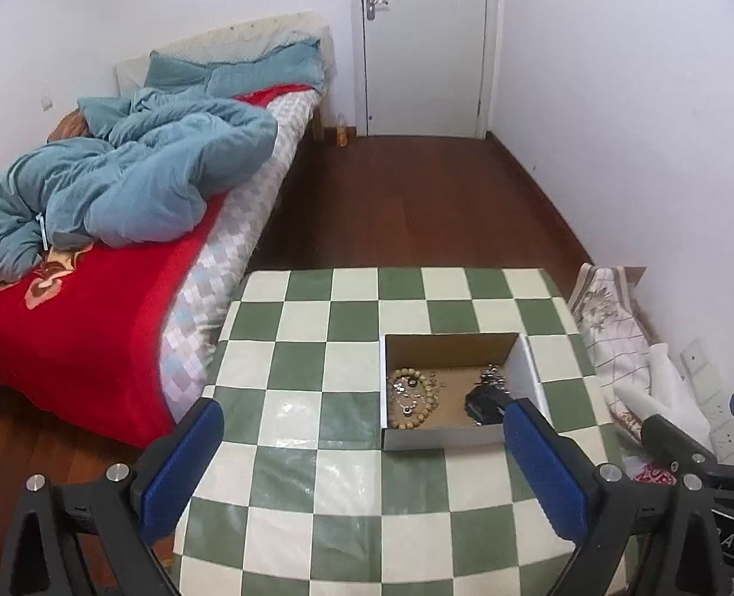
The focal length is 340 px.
Query: From the camera, how far is the spot at pixel (595,394), in metres? Tell me briefly.
Result: Looks like 0.412 m.
Query: What's the depth of the spot at pixel (552,210) in this frame, in metres? Answer in a sentence.
Result: I'd say 1.480 m.
Query: whats closer to the camera the spot at pixel (138,439) or the spot at pixel (232,120)
Answer in a sentence.
Result: Pretty sure it's the spot at pixel (138,439).
Query: In this picture, how far from the camera is the spot at pixel (420,26), in metres? Answer in a sentence.
Result: It's 1.666 m away.
Query: Tell me: the spot at pixel (224,181) or the spot at pixel (291,387), which is nearer the camera? Answer in a sentence.
Result: The spot at pixel (291,387) is nearer the lens.
Query: How far would I have to move to get from the spot at pixel (291,387) to the spot at pixel (420,26) in a straight line, in metres? Tell me briefly.
Result: Somewhere around 2.281 m.
